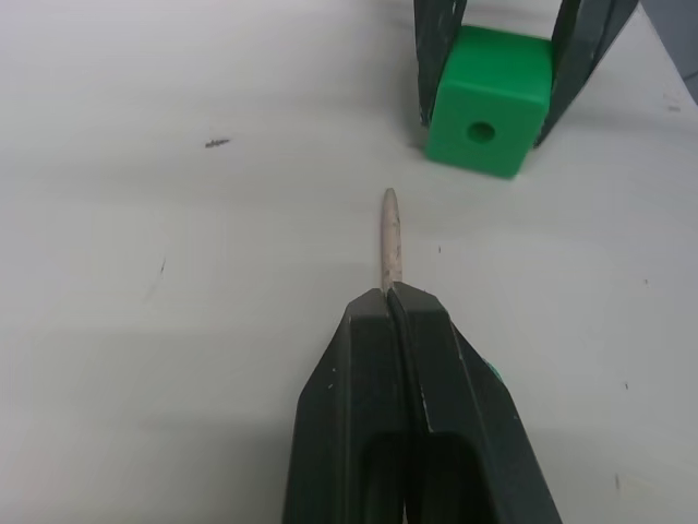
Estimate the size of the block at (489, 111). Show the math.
Real size ≈ 3.8 cm
Edges: (476, 169), (509, 32)
Size in the image = √((509 - 476)² + (169 - 32)²) = 141 px
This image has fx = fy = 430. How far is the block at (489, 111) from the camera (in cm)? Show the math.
Depth = focal length · real size / size in the image = 430 · 3.8 / 141 = 11.6 cm
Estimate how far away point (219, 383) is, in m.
0.092
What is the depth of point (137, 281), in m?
0.105
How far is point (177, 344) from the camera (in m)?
0.097
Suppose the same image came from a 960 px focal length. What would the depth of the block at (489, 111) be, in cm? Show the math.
Depth = focal length · real size / size in the image = 960 · 3.8 / 141 = 25.9 cm
